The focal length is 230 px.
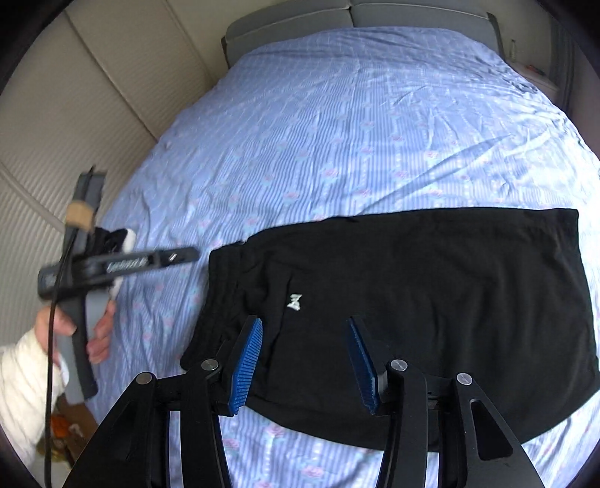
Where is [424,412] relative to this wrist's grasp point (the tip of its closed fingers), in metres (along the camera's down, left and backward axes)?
(0.007, -0.033, 0.082)

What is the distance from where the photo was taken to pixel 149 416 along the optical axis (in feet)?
0.143

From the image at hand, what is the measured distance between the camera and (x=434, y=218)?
0.237m

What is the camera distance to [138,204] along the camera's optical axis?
1.678 ft

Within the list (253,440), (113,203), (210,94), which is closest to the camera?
(253,440)

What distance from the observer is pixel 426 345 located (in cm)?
18.2

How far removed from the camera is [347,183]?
12.05 inches

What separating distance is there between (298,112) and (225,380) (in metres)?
0.528

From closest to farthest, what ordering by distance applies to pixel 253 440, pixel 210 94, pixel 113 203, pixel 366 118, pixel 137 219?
pixel 253 440, pixel 366 118, pixel 137 219, pixel 113 203, pixel 210 94

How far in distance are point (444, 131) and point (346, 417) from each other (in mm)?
444

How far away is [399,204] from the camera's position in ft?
0.874

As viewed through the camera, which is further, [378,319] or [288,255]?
[288,255]

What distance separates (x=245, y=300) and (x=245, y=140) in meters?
0.371

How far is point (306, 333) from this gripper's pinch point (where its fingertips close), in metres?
0.097

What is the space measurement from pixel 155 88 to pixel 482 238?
201.5 cm

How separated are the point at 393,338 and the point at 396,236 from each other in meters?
0.112

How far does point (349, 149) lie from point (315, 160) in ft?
0.187

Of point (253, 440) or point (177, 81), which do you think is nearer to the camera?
point (253, 440)

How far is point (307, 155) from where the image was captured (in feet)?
1.173

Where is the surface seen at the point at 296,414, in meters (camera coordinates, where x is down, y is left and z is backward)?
(0.153, 0.006, -0.190)

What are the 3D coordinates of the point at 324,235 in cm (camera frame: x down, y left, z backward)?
(-2.7, -2.5, -26.2)

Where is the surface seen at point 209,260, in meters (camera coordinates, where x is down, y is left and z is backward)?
(0.003, 0.122, -0.284)

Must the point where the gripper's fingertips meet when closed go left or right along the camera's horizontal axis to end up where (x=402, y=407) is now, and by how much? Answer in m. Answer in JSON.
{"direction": "right", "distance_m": 0.027}

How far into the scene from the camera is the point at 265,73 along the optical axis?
74.2 centimetres

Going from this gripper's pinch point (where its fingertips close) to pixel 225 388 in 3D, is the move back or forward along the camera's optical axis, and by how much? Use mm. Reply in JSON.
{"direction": "back", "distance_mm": 66}

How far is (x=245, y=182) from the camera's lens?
1.228ft

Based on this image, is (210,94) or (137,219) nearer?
(137,219)
